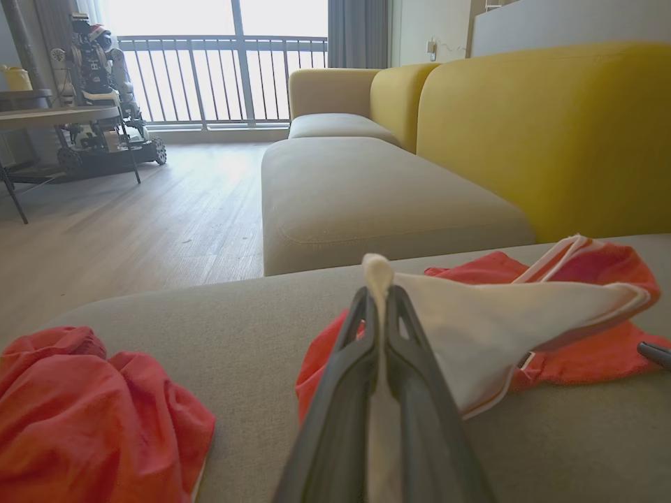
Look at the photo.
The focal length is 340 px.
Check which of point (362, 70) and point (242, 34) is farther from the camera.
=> point (242, 34)
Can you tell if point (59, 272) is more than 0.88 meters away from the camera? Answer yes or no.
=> yes
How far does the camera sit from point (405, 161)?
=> 1.13 meters
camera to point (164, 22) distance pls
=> 3.47 meters
